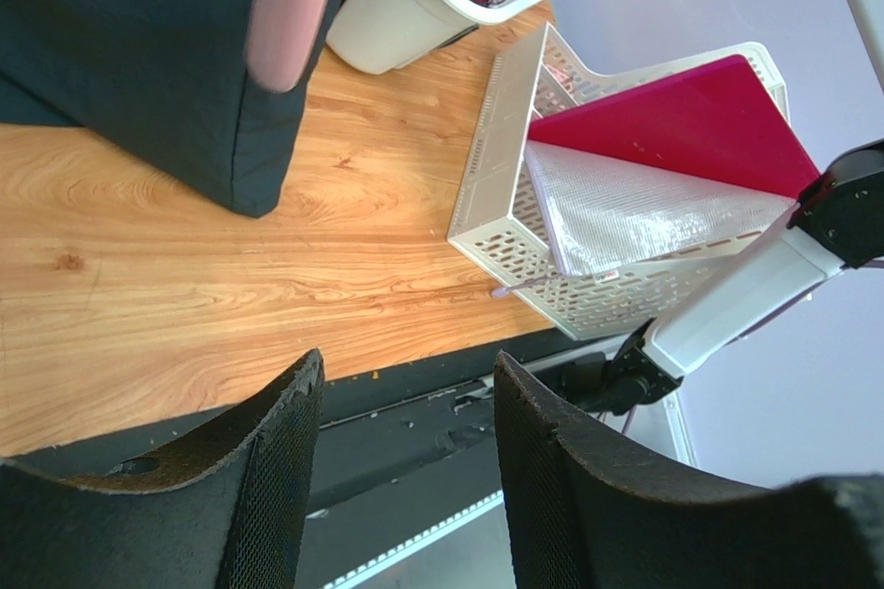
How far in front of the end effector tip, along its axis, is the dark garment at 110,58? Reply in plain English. About 22.2 cm, forward only.
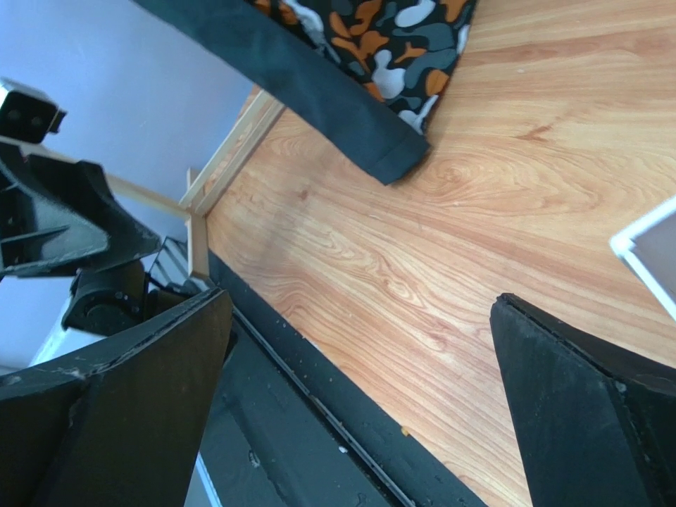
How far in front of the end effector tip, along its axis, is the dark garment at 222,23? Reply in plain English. About 23.9 cm, forward only.
